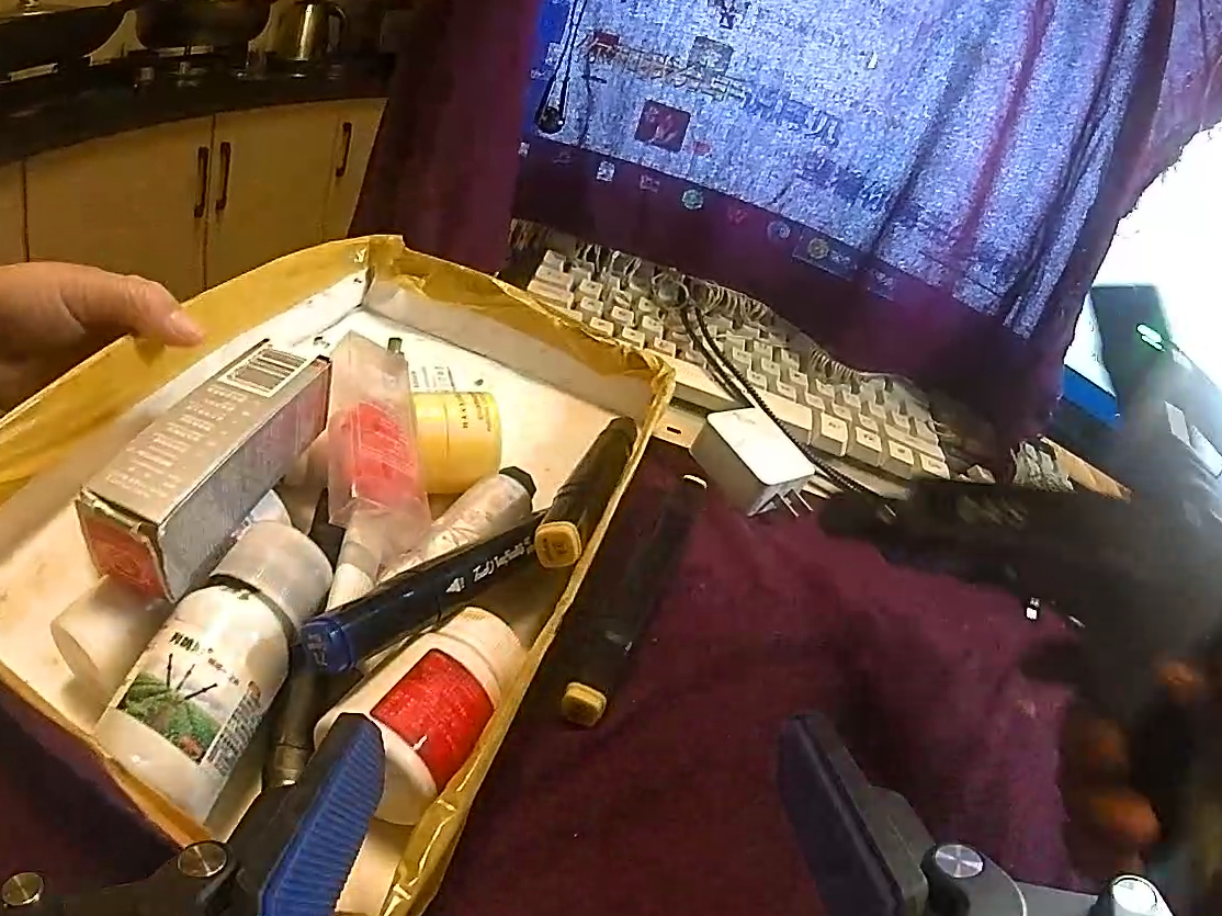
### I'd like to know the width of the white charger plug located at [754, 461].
5.2 cm

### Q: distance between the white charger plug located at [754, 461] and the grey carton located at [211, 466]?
23.5 cm

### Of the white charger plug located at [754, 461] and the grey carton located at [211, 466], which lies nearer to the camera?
The grey carton

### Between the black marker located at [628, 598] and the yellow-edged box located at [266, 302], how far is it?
21.0 cm

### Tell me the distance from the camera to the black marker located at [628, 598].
23.1 cm

